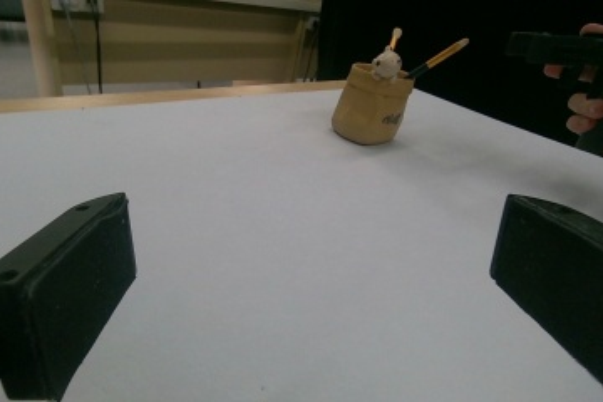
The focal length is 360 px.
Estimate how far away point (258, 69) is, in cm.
188.0
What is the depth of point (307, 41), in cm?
192.1
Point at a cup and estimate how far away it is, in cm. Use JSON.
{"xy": [367, 119], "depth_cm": 40.0}
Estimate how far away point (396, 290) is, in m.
0.224
